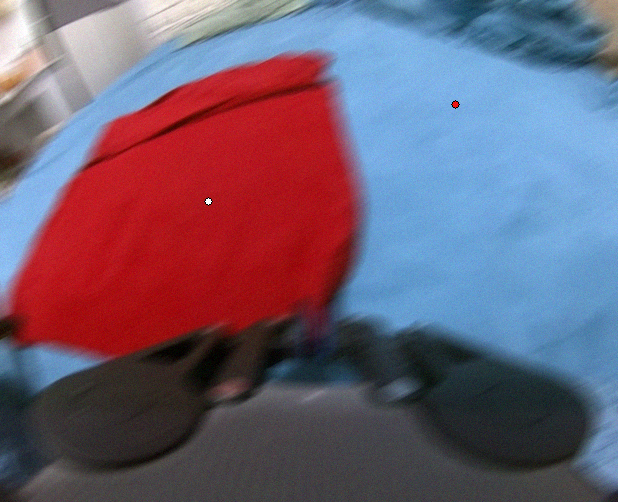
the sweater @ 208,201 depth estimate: 8.6 inches
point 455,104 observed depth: 10.8 inches
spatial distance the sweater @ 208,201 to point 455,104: 11.2 inches
